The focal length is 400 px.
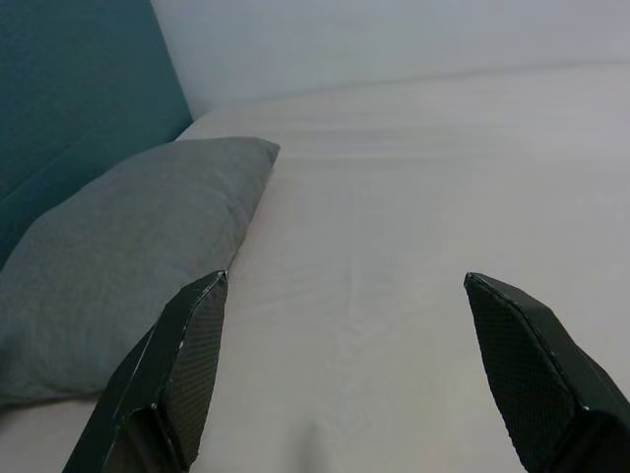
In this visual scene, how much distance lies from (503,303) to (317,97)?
2.747 feet

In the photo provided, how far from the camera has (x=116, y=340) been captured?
284 millimetres

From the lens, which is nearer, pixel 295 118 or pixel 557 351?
pixel 557 351

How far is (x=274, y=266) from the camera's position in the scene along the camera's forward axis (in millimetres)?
450

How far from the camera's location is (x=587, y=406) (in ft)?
0.211

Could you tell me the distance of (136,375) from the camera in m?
0.070

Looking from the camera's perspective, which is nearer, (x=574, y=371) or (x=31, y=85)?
(x=574, y=371)

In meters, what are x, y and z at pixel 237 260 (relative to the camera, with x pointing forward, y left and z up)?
(0.469, 0.093, -0.033)

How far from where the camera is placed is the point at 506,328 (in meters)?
0.088

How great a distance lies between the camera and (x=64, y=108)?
55.7 centimetres

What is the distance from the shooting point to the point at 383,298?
379 mm

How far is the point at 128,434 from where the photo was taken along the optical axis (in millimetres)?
63

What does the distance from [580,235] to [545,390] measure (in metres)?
0.387

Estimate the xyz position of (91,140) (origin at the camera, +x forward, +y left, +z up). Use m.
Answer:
(0.605, 0.348, 0.142)

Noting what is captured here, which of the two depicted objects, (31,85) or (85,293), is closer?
(85,293)

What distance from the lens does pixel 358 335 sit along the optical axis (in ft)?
1.150

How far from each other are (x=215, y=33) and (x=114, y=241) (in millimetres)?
660

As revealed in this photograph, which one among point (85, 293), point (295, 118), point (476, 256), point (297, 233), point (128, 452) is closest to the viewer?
point (128, 452)

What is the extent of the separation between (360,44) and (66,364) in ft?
2.579

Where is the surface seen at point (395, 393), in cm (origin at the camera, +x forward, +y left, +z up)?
(30.0, -6.0, -12.3)

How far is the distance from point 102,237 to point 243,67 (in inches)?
25.29

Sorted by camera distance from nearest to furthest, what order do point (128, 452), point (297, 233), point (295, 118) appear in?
point (128, 452) → point (297, 233) → point (295, 118)

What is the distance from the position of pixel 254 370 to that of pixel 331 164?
0.370m
